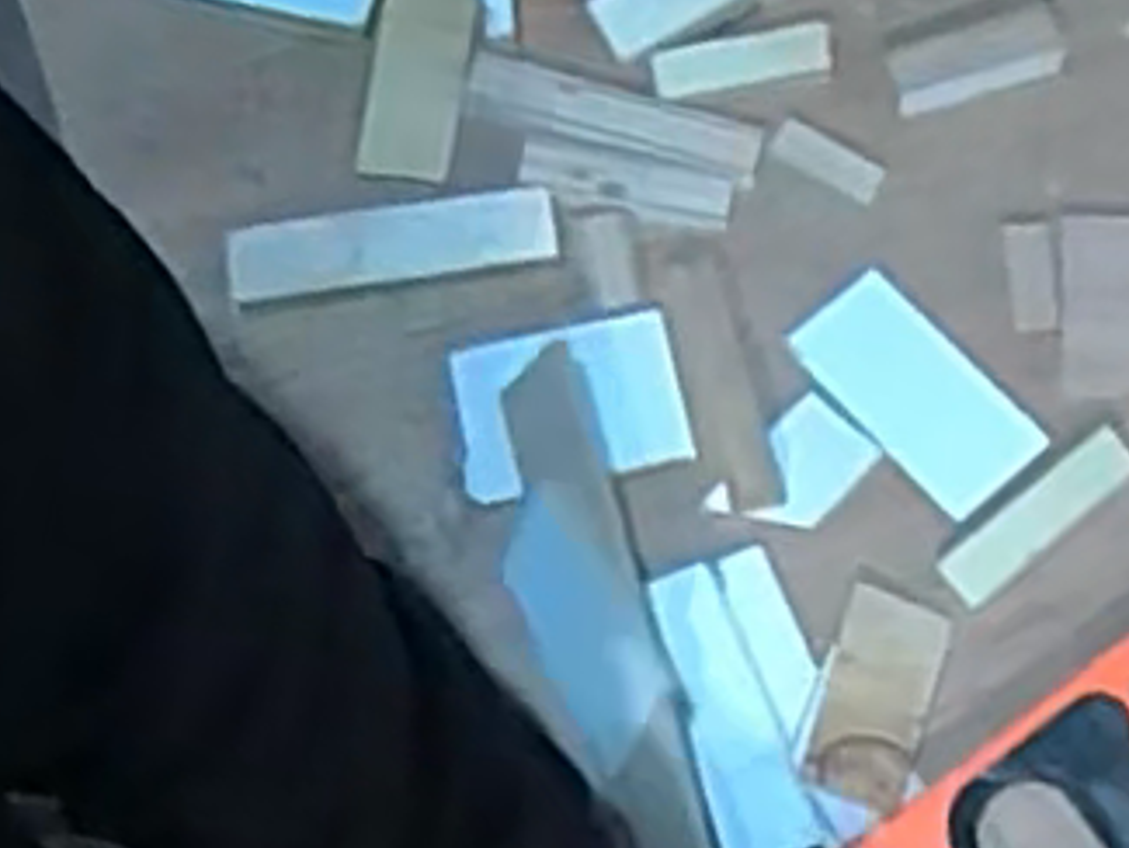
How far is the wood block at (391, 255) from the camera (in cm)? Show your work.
Opposite edges: (225, 272), (557, 220)
Actual size: about 11.5 cm
Apparent size = sqrt((557 - 225)^2 + (272 - 220)^2) = 336 px
Focal length: about 2110 px
Distance from the camera = focal length * actual size / apparent size = 2110 * 11.5 / 336 = 72.2 cm
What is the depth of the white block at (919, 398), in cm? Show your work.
Opposite edges: (822, 305), (1008, 486)
Actual size: about 8.8 cm
Apparent size = sqrt((1008 - 822)^2 + (486 - 305)^2) = 260 px
Distance from the camera = focal length * actual size / apparent size = 2110 * 8.8 / 260 = 71.4 cm
